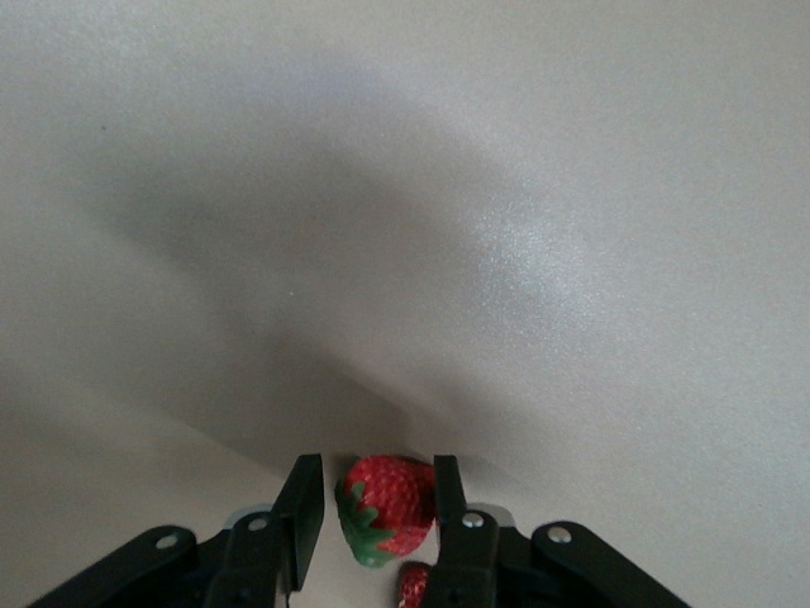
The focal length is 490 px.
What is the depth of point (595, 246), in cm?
15.4
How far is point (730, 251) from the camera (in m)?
0.15
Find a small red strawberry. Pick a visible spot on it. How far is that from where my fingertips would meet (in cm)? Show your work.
Where the fingertips would meet: pixel (375, 484), depth ≈ 16.4 cm
Small red strawberry: pixel (389, 503), depth ≈ 14.4 cm
Ahead = object depth − fingertip depth = 14.4 − 16.4 = -2.0 cm
Right of the fingertips ≈ 0.5 cm
Down from the fingertips ≈ -0.1 cm
Straight-line distance = √(ahead² + right² + down²) = √((-2.0)² + 0.5² + (-0.1)²) = 2.1 cm
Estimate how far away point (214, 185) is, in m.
0.15
